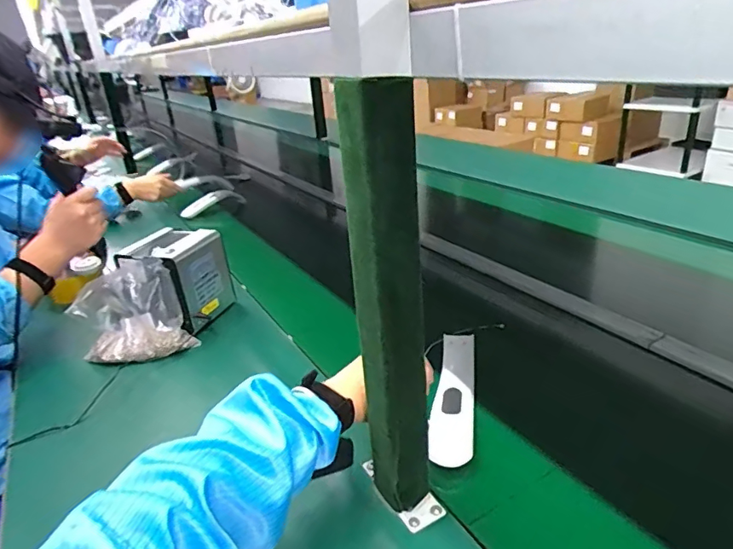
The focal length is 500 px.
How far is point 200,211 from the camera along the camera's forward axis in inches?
56.72

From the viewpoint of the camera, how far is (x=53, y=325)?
822mm

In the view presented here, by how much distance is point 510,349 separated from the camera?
2.223ft

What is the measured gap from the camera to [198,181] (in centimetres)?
155.8

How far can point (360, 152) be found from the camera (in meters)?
0.36

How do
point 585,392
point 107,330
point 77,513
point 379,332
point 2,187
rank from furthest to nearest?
point 2,187, point 107,330, point 585,392, point 379,332, point 77,513

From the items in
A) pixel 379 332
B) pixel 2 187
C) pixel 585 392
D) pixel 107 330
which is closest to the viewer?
pixel 379 332

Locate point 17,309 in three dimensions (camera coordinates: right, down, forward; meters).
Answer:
(-0.521, 0.053, 0.748)

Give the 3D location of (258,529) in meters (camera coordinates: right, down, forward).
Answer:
(-0.079, 0.188, 0.368)

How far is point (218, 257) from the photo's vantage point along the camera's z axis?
2.853 feet

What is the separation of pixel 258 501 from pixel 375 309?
16.8cm

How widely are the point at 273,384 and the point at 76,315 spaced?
48.6cm

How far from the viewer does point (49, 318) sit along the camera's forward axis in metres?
0.81

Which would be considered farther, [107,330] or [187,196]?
[187,196]

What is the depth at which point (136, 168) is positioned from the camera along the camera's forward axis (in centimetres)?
214.8

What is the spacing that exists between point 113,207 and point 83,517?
123.7cm

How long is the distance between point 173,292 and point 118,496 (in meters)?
0.50

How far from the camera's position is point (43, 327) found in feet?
2.67

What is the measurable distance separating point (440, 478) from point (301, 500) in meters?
0.14

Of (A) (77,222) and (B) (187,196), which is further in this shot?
(B) (187,196)

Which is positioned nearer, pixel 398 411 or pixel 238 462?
pixel 238 462

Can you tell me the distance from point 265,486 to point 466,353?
36.6 centimetres

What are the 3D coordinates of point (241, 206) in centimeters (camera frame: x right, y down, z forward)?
(-39.2, -21.3, 157.2)
